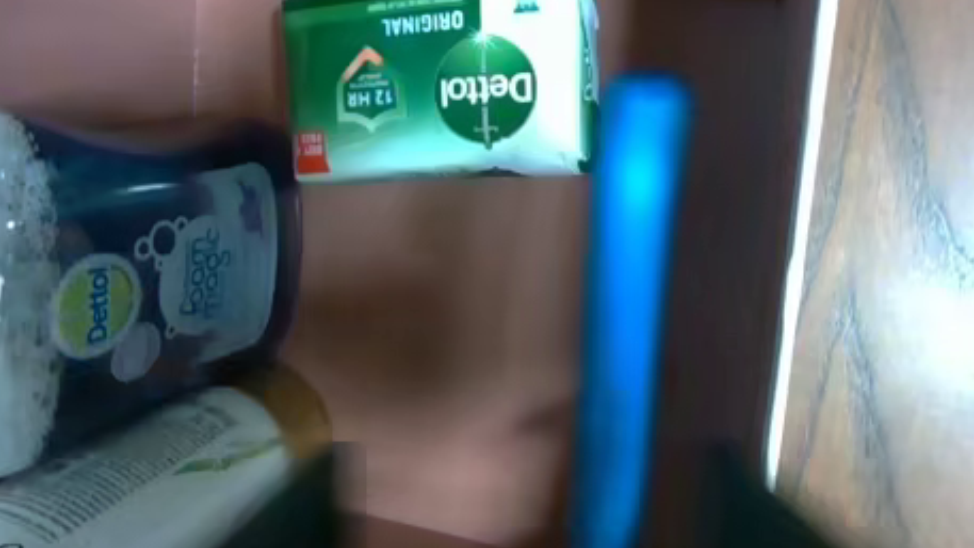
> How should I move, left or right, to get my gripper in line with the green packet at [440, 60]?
Left.
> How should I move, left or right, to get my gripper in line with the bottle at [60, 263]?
Left.
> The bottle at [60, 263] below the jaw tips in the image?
No.
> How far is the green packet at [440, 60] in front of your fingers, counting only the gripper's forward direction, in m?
Approximately 0.113 m.
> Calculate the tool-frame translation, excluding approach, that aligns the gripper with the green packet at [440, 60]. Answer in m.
Left by 0.017 m, up by 0.032 m.
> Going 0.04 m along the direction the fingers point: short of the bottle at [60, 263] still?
Yes.
